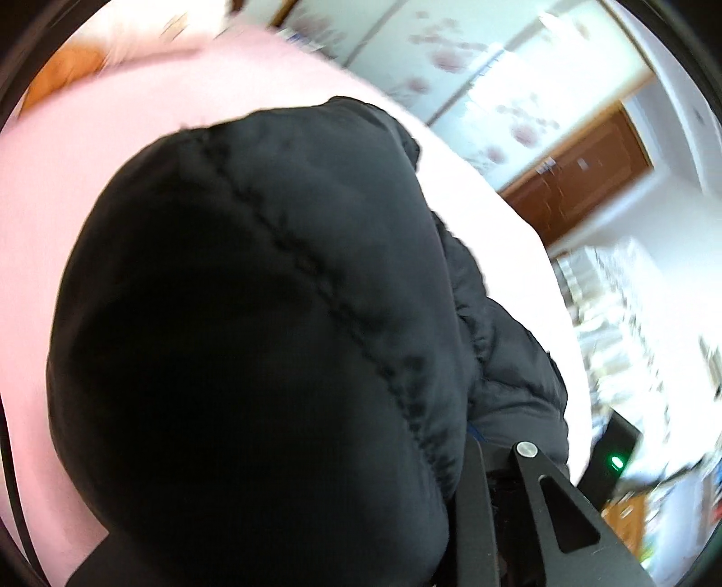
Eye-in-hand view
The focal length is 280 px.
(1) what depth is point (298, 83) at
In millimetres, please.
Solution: Roughly 512 mm
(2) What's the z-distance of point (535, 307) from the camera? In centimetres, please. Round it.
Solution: Roughly 65 cm
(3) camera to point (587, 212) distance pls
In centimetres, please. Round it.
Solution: Roughly 229 cm
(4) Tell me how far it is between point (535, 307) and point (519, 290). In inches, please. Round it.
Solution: Roughly 4 in
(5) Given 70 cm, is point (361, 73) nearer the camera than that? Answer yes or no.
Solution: No
